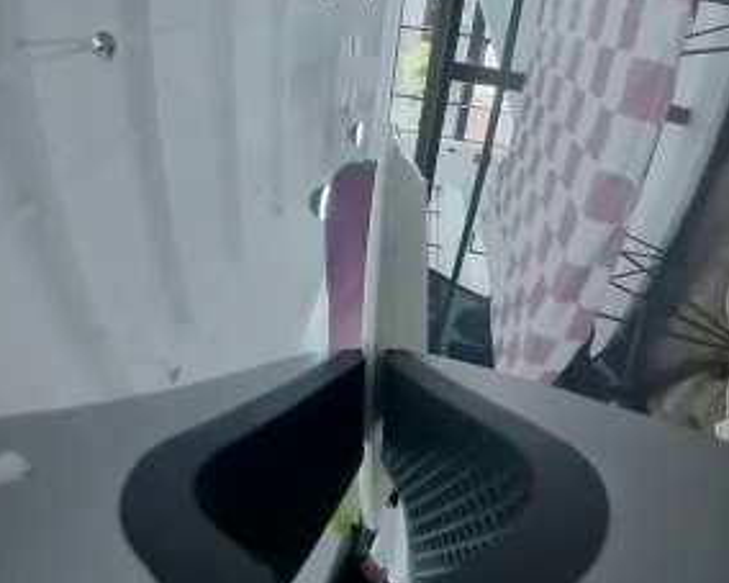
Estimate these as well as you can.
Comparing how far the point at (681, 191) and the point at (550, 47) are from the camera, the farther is the point at (681, 191).
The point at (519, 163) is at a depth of 39.9 inches.
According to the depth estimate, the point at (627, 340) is 55.1 inches from the camera.
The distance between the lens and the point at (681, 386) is 46.9 inches.
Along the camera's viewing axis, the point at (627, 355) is 54.5 inches out.
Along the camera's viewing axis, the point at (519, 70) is 42.1 inches out.
